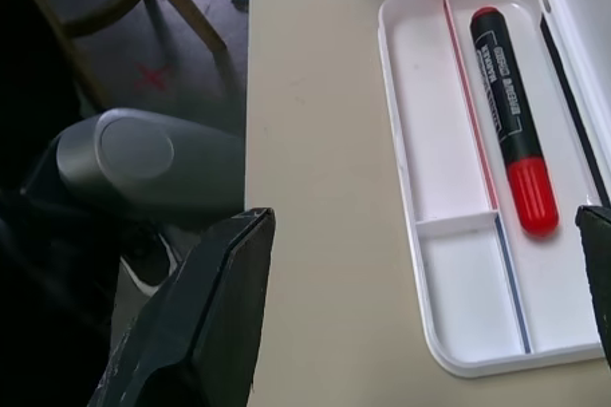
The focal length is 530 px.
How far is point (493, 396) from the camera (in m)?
0.202
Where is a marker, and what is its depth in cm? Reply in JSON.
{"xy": [503, 79], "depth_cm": 24.8}
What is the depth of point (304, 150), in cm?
26.1
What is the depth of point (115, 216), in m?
0.406
